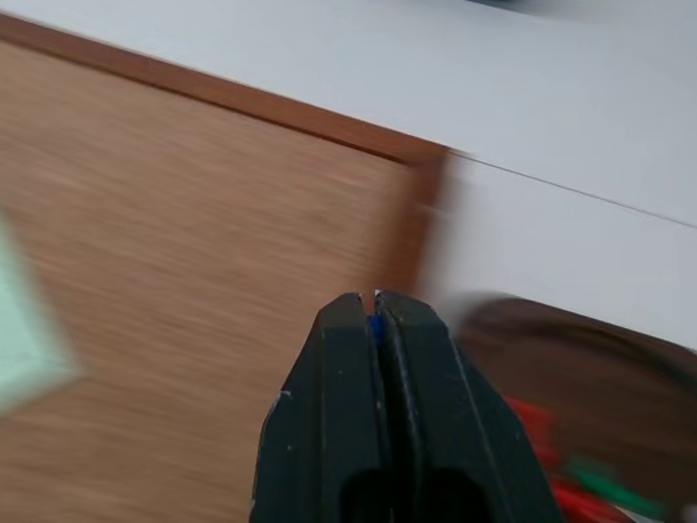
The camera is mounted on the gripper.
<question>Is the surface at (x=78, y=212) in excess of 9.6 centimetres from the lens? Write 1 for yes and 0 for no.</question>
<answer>1</answer>
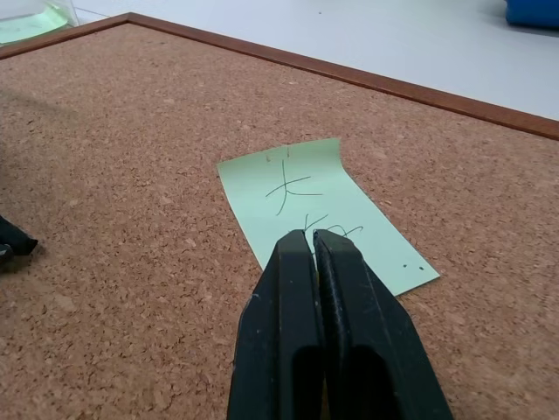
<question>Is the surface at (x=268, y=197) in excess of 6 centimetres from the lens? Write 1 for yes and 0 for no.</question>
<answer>1</answer>
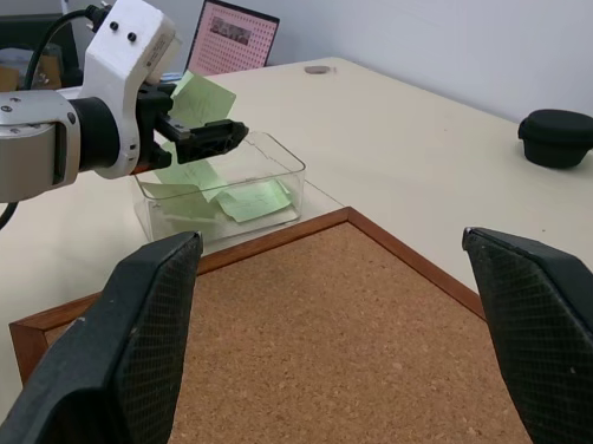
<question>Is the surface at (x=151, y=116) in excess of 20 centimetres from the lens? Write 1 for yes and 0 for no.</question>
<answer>1</answer>
